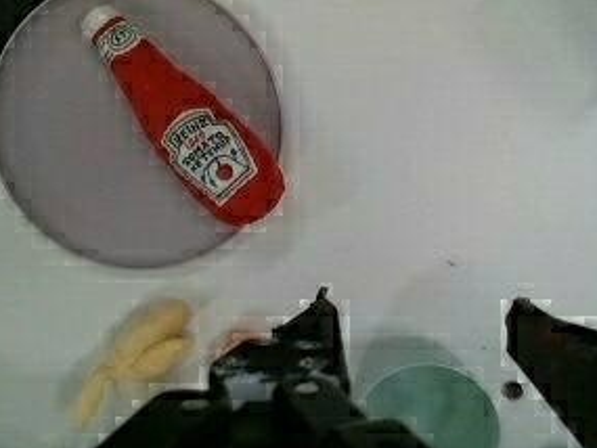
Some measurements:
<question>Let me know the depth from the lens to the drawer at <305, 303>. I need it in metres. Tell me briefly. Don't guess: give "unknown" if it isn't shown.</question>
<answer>unknown</answer>
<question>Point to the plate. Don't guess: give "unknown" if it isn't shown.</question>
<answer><47, 189></answer>
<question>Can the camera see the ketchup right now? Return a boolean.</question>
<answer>True</answer>
